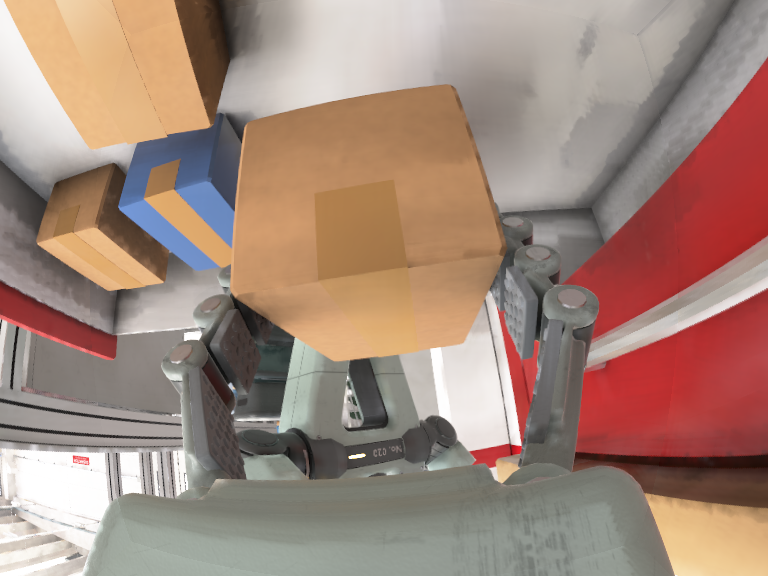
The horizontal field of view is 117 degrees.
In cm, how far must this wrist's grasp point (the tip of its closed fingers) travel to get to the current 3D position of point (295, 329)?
4.3

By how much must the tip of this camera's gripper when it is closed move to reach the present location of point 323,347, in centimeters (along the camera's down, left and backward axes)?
(4.2, 2.6, -3.1)

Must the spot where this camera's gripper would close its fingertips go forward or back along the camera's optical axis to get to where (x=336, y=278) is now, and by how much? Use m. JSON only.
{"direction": "back", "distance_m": 0.050}

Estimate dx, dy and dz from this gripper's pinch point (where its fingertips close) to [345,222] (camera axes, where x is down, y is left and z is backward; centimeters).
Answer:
(-0.6, 0.7, 4.5)

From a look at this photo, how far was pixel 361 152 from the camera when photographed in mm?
113

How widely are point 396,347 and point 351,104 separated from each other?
12.5cm

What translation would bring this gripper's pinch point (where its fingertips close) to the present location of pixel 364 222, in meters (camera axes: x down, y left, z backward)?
(-0.006, 0.002, 0.046)

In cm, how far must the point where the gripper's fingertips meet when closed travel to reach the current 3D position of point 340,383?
52.0

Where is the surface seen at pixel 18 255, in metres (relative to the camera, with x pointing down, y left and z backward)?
(-0.027, 0.307, -0.207)

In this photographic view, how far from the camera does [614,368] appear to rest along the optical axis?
0.191 metres

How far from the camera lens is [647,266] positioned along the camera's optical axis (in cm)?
15.6

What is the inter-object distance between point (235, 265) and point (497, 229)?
0.075 metres

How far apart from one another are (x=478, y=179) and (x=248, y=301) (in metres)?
0.078

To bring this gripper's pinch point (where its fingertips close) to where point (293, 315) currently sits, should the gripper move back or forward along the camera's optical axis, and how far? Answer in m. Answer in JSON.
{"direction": "back", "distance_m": 0.023}

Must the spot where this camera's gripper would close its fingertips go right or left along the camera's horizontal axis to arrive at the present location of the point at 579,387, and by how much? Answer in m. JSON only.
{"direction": "right", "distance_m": 0.046}

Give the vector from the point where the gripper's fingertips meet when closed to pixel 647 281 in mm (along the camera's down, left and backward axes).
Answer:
(9, -137, -8)

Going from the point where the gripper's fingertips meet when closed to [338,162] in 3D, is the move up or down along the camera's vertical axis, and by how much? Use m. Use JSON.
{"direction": "up", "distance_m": 0.027}

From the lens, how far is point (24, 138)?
17.3cm

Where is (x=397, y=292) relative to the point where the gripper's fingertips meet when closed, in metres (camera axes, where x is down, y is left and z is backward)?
(0.014, -0.008, 0.034)

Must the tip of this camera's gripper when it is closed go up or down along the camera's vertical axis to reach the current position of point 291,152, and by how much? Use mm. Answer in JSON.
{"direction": "up", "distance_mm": 32}
